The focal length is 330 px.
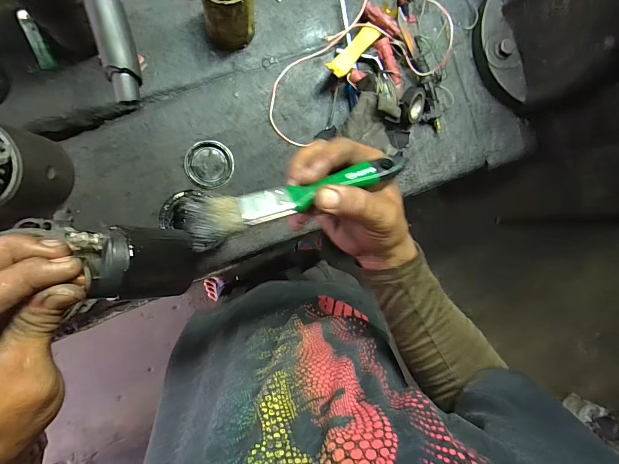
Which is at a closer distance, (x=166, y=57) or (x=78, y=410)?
(x=166, y=57)

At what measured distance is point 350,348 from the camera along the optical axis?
36.7 centimetres

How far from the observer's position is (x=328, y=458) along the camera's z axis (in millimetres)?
218

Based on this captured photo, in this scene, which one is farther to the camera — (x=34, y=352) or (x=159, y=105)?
(x=159, y=105)

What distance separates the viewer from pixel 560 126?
0.551 m

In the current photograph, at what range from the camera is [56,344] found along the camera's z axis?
125.2 centimetres

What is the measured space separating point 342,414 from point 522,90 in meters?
0.610

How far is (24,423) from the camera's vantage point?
0.586 feet

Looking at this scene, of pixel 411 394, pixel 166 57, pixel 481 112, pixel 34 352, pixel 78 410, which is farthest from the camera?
pixel 78 410

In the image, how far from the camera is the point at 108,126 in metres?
0.515

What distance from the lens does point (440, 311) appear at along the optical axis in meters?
0.343

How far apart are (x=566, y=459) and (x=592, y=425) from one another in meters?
1.785

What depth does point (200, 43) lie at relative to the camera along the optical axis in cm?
51.7

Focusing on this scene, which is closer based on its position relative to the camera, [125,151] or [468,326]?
[468,326]

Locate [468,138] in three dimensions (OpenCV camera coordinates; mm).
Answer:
(289, -170, 601)

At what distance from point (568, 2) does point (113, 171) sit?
28.16 inches

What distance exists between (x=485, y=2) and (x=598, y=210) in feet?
1.334

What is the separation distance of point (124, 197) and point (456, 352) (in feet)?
1.705

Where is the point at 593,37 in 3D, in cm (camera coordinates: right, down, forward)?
(38.5, -26.4, 44.6)

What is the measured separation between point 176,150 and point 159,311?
1032mm

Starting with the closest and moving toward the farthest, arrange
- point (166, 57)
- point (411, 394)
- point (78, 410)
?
point (411, 394) < point (166, 57) < point (78, 410)

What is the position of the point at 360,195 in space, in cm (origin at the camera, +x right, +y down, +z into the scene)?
(3.7, -2.6, 23.9)

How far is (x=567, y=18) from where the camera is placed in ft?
1.560
